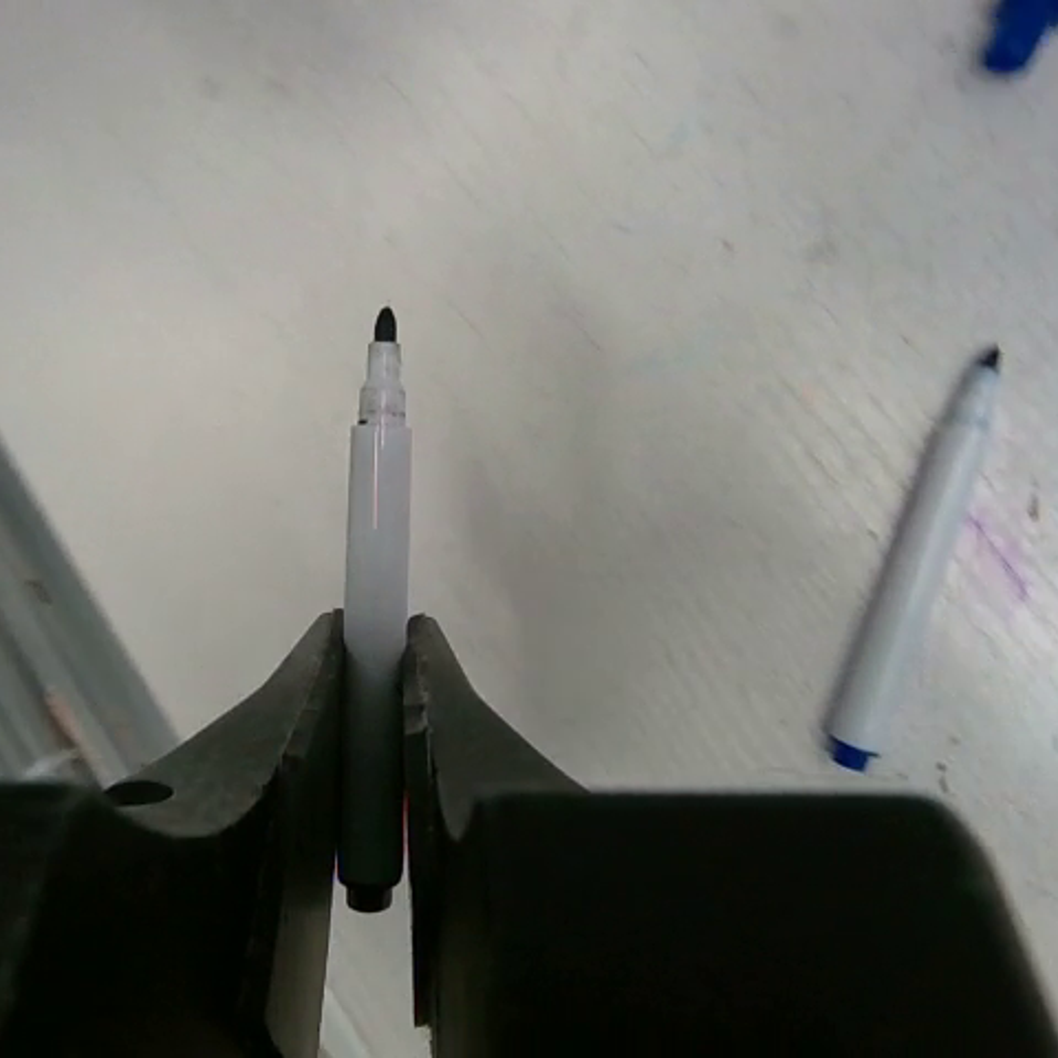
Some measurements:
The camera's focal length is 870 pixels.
distance between the small cap at <847, 754> and the pen at <915, 563>: 4.2 centimeters
est. length of the pen at <915, 563>: 8.8 centimeters
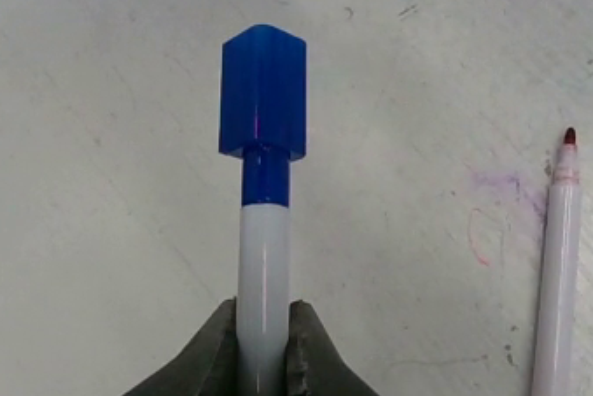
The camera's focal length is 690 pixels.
est. length of the small cap at <263, 58>: 2.3 centimeters
